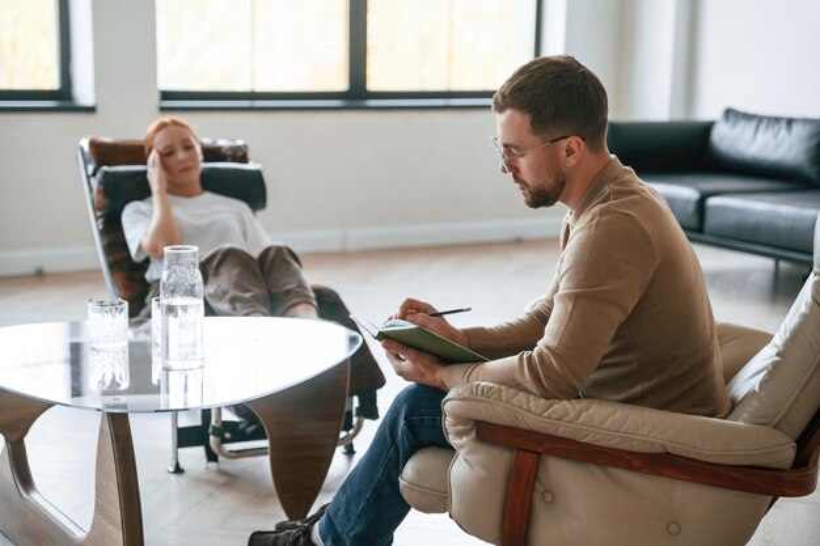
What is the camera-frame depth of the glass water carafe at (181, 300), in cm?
283.6
